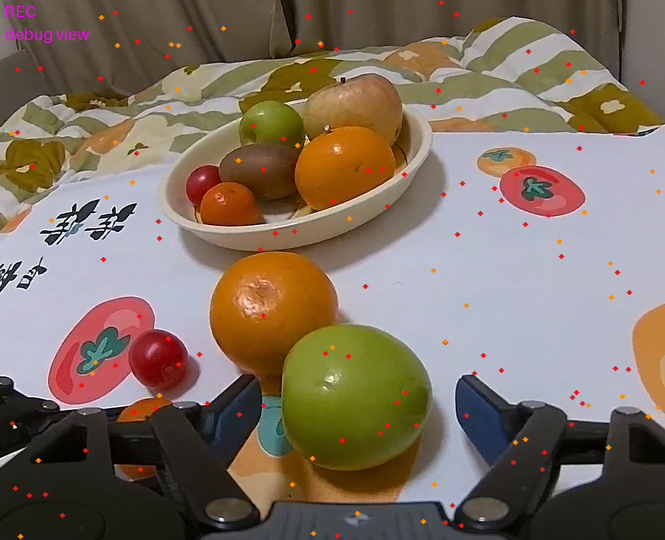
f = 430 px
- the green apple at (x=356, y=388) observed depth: 0.120 m
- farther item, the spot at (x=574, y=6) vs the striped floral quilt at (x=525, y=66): The spot at (x=574, y=6)
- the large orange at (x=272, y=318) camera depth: 0.177 m
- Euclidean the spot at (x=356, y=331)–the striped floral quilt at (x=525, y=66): 0.981 m
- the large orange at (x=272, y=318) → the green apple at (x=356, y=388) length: 0.066 m
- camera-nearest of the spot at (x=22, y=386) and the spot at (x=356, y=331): The spot at (x=356, y=331)
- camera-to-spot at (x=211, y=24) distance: 1.198 m
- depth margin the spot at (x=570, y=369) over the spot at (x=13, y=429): 0.042 m
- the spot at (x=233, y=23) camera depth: 1.155 m
